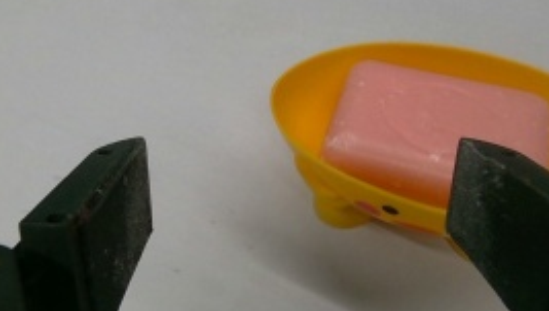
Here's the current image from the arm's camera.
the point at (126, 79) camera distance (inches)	10.6
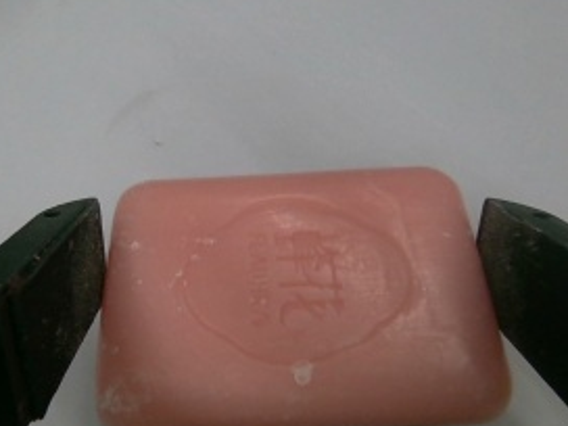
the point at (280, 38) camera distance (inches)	6.3
